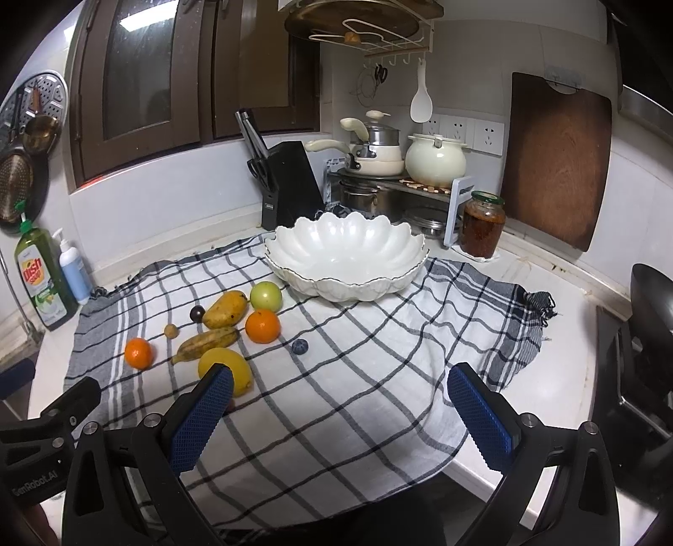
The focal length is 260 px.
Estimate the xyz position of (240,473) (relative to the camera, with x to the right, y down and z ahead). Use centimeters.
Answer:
(-9.4, 17.4, 18.4)

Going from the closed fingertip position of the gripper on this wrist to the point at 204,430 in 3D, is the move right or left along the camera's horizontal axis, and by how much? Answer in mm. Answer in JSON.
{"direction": "left", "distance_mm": 50}

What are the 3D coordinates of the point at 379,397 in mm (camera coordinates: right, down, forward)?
(43, 119, 264)

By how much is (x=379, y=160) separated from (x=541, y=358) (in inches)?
22.99

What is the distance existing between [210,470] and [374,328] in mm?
274

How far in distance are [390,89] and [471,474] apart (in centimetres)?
87.4

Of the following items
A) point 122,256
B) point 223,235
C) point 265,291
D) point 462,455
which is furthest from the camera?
point 223,235

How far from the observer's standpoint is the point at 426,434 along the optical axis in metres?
0.220

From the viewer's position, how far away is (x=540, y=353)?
0.297m

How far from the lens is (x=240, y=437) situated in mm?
217

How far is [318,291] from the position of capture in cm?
36.5

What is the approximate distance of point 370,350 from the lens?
325 mm

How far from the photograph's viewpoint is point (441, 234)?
0.609m

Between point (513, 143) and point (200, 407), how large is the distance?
0.716 m

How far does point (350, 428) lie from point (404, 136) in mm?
801

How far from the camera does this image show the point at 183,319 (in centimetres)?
36.4

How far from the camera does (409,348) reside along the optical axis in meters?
0.325

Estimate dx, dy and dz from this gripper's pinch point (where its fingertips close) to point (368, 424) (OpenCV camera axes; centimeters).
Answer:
(2.7, 10.2, 10.8)

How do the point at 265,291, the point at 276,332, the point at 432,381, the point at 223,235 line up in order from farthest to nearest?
1. the point at 223,235
2. the point at 265,291
3. the point at 276,332
4. the point at 432,381

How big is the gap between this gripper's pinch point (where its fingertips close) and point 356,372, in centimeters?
17.8

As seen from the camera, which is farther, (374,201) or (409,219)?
(374,201)

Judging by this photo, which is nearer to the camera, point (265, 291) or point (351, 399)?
point (351, 399)

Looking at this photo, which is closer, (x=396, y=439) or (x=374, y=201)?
(x=396, y=439)

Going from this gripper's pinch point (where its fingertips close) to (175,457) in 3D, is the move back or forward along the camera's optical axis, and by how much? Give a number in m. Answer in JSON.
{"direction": "back", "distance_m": 0.076}

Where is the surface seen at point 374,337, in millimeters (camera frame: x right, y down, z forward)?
(46, 66, 342)

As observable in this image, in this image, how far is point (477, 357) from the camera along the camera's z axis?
0.304 meters

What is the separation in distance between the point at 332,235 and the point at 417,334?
0.299m
